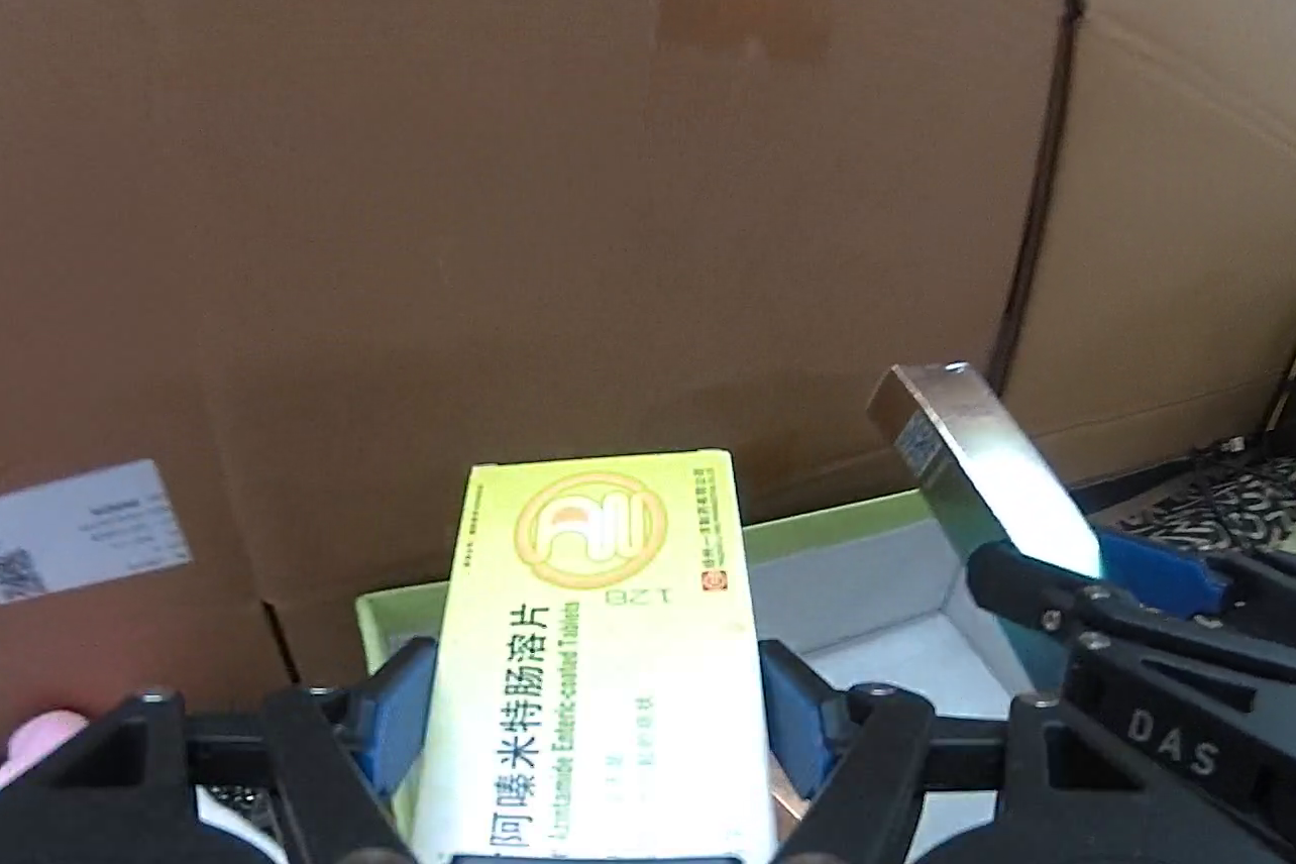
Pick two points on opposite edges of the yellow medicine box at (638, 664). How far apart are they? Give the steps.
Physical span ≈ 5.9 cm
Opposite edges: (437, 664), (759, 664)
Span in the image = 759 - 437 = 322 px
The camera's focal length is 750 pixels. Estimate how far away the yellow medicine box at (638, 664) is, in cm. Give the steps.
Depth = focal length · physical span / span in the image = 750 · 5.9 / 322 = 13.7 cm
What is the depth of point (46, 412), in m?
0.17
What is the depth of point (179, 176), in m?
0.16
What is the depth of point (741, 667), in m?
0.13
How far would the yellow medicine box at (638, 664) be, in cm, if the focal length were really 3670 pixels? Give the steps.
Depth = focal length · physical span / span in the image = 3670 · 5.9 / 322 = 67.2 cm
